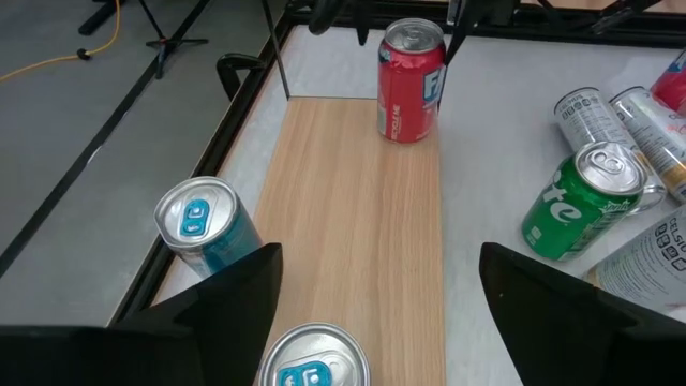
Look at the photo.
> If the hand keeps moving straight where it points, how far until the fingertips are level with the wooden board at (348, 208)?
24.6 cm
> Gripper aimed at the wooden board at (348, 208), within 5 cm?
no
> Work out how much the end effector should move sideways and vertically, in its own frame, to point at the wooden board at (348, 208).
0.8 cm left, 8.3 cm down
